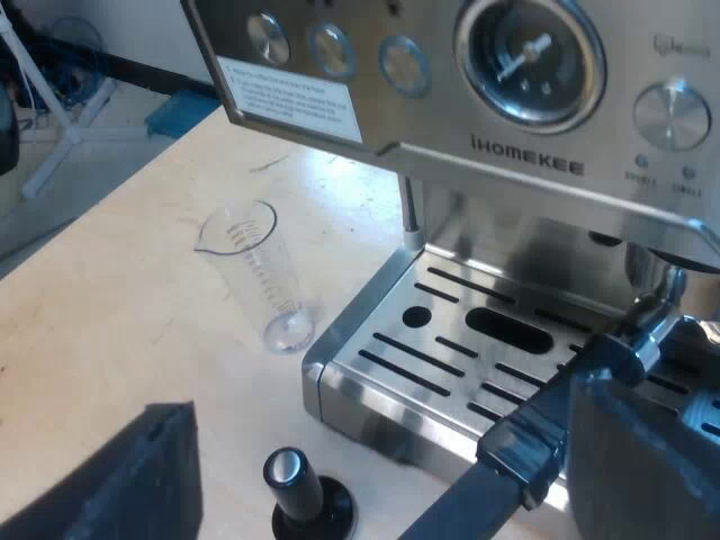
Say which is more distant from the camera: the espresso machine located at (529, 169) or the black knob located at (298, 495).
the black knob
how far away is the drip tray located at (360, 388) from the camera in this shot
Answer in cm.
41 cm
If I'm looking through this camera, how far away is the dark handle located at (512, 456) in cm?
26 cm
